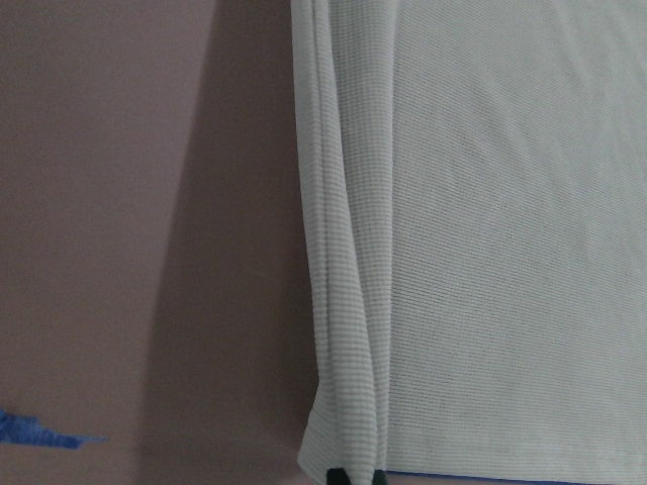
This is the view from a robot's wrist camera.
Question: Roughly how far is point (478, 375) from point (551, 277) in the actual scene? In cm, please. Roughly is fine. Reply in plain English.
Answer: roughly 8 cm

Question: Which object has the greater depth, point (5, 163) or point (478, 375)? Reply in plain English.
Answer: I think point (478, 375).

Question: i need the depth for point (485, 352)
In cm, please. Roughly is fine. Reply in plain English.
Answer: Approximately 27 cm.

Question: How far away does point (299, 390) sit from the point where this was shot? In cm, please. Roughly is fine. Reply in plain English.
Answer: The camera is 22 cm from point (299, 390).

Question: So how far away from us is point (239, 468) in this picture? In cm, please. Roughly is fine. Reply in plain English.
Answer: It's 21 cm away.

